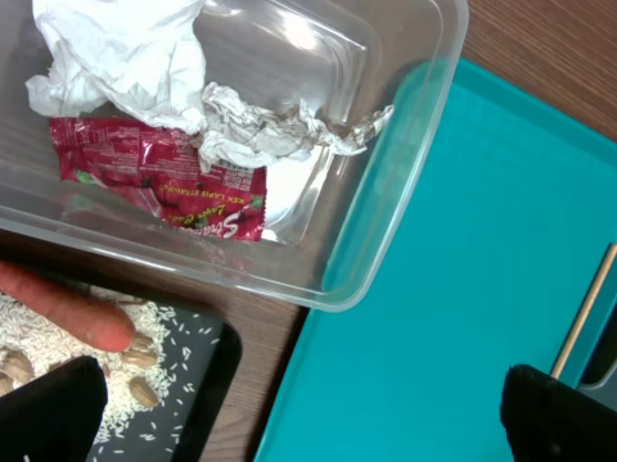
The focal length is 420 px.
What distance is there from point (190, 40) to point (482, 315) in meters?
0.332

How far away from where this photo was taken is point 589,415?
2.72 inches

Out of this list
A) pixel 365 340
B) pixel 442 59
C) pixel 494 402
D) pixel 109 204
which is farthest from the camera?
pixel 494 402

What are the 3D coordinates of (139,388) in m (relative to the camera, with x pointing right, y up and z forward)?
(-0.127, -0.118, 0.310)

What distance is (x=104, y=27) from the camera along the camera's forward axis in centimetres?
23.1

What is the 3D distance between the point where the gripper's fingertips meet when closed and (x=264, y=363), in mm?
259

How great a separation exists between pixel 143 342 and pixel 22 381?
0.082 metres

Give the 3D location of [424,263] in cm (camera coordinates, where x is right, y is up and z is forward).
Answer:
(10.0, -2.8, 36.0)

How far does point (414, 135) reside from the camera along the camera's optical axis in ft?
0.760

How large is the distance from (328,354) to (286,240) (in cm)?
10.7

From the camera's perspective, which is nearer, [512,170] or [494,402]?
[512,170]

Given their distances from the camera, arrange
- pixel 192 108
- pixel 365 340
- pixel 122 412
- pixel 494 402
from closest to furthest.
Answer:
pixel 192 108 → pixel 122 412 → pixel 365 340 → pixel 494 402

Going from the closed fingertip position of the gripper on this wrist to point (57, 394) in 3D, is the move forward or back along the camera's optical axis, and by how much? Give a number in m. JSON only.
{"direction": "back", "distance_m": 0.018}

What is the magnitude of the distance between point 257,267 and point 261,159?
0.301ft

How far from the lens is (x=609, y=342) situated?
0.413 metres

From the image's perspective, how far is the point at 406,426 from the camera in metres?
0.390

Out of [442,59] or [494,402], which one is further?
[494,402]

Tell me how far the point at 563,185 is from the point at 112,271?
39.1 centimetres

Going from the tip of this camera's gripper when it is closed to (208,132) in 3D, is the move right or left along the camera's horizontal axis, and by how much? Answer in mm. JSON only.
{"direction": "left", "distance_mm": 58}

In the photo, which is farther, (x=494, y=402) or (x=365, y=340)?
(x=494, y=402)

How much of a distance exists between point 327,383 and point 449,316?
125 mm

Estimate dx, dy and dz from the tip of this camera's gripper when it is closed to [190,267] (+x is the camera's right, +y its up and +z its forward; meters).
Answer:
(-0.058, 0.015, 0.116)

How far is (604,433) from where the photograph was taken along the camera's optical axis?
65 mm

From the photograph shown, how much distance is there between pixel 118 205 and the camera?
272mm

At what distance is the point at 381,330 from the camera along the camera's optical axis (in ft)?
1.186

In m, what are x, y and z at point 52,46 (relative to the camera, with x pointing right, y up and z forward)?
(-0.141, 0.101, 0.226)

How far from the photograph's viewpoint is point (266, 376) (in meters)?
0.344
